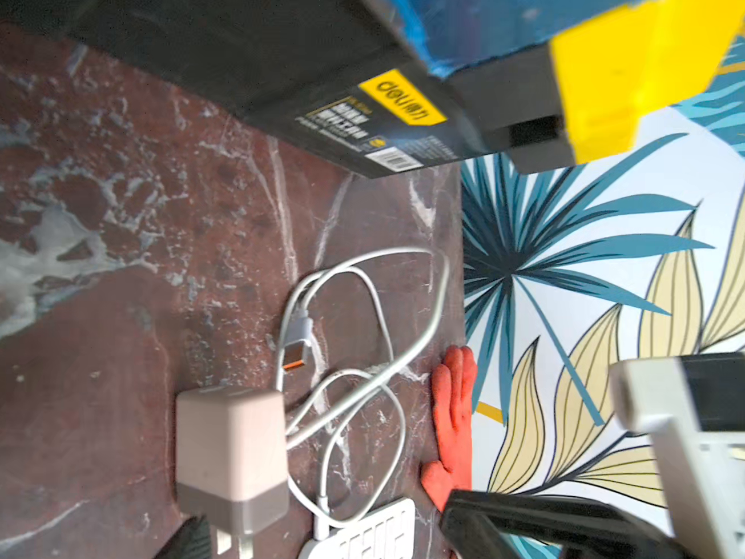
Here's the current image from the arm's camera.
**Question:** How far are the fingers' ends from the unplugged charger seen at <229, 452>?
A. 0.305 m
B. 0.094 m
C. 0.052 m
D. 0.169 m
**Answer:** C

